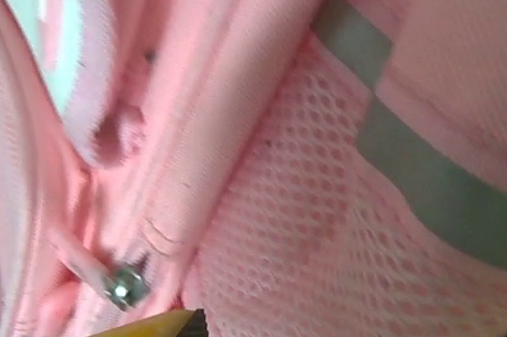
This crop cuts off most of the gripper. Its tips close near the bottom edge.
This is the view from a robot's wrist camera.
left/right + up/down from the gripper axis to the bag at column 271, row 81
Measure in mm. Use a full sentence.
Move the gripper 13 millimeters to the left and 40 millimeters up.
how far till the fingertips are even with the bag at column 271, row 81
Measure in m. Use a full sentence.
Only counting the approach direction, the bag at column 271, row 81 is forward of the fingertip plane by 0.026 meters.
